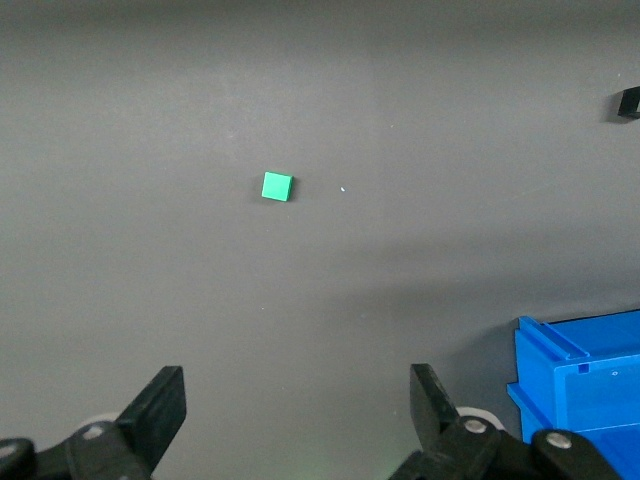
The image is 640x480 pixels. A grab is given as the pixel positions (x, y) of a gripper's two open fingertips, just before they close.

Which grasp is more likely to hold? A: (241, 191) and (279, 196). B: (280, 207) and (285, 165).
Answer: B

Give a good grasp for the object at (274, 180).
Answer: [[259, 182], [297, 189]]

